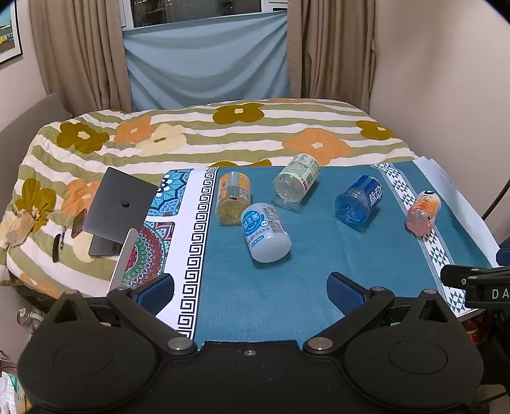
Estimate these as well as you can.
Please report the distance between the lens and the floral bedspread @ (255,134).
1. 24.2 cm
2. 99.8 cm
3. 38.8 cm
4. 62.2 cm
2
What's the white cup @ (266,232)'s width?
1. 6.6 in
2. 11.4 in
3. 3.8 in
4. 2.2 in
4
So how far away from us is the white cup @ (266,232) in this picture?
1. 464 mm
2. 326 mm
2
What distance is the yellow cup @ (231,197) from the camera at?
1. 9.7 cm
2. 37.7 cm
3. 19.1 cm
2
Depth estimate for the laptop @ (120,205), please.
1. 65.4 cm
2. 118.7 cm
1
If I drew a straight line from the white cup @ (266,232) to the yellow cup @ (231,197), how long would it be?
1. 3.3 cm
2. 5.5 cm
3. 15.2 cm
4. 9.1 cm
4
